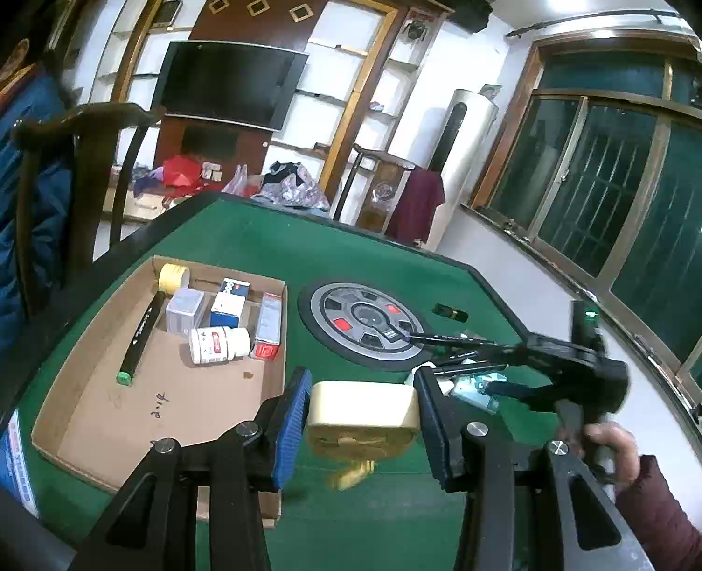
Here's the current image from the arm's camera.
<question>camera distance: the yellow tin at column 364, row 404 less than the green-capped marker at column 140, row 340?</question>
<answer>yes</answer>
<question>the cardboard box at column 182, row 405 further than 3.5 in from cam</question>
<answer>yes</answer>
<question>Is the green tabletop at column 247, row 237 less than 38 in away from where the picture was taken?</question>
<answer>yes</answer>
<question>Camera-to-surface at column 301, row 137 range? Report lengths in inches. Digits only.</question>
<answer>79.8</answer>
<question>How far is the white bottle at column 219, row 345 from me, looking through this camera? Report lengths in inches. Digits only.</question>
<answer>10.0</answer>
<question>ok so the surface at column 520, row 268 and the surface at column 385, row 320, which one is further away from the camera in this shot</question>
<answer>surface at column 520, row 268</answer>
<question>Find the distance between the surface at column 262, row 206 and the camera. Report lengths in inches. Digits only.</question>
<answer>29.2</answer>
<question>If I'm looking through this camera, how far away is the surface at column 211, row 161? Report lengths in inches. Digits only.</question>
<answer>78.5</answer>
